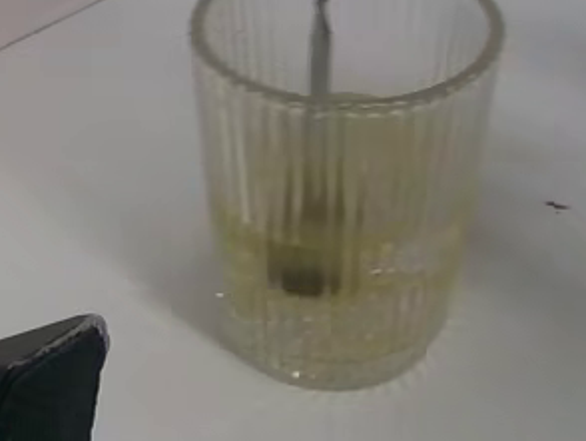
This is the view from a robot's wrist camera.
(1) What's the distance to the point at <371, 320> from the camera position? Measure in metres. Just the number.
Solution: 0.200
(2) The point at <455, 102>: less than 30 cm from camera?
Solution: Yep.
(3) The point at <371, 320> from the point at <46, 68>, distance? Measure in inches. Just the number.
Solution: 7.9
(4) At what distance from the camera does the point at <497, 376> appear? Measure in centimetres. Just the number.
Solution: 21.7
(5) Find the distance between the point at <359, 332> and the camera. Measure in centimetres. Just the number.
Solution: 20.1
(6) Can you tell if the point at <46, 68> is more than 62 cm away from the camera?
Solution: Nope.
